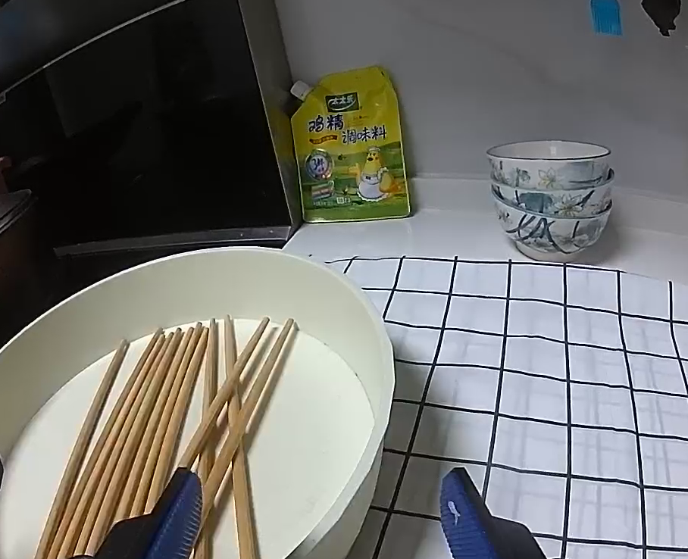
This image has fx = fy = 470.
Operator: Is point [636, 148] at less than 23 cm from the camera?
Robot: no
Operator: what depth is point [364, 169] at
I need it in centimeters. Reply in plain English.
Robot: The estimated depth of point [364, 169] from the camera is 52 cm.
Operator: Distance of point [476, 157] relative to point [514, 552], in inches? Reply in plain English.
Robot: The direct distance between point [514, 552] and point [476, 157] works out to 19 in.
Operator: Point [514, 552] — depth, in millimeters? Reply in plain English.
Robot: Point [514, 552] sits 72 mm from the camera.
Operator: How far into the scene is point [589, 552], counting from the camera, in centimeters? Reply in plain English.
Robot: The estimated depth of point [589, 552] from the camera is 18 cm.
